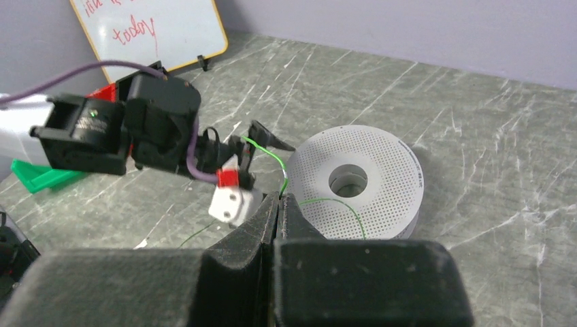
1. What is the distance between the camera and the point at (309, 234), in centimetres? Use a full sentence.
Relative to the camera, the point at (309, 234) sits at a depth of 8.8 cm.
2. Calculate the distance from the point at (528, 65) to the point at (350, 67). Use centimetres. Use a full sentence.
Measured point to point, the point at (528, 65) and the point at (350, 67) are 31.3 cm apart.
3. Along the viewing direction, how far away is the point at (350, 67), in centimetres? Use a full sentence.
The point at (350, 67) is at a depth of 64.3 cm.
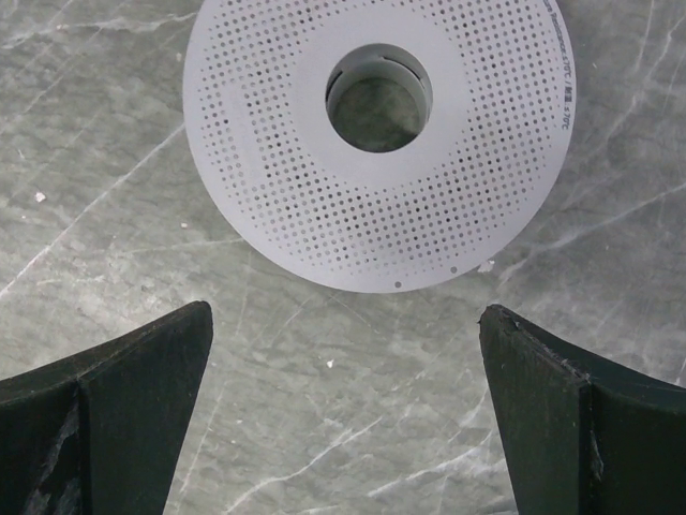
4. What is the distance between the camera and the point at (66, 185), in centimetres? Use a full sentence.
Relative to the camera, the point at (66, 185) sits at a depth of 31.5 cm.
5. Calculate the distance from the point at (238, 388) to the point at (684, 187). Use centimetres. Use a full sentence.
Measured point to point, the point at (238, 388) and the point at (684, 187) are 32.8 cm apart.
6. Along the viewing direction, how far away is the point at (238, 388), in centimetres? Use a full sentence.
The point at (238, 388) is at a depth of 32.3 cm.
